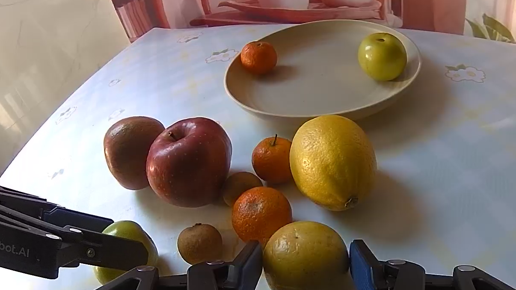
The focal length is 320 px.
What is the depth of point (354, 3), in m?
0.492
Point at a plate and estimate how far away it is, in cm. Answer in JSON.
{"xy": [321, 97], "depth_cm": 29.3}
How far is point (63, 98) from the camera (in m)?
0.878
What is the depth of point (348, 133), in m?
0.187
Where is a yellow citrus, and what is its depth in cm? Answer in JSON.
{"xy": [305, 261], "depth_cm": 12.8}
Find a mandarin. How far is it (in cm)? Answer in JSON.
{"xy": [258, 57], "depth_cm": 31.8}
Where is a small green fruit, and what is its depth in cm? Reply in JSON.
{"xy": [382, 55], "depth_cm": 27.0}
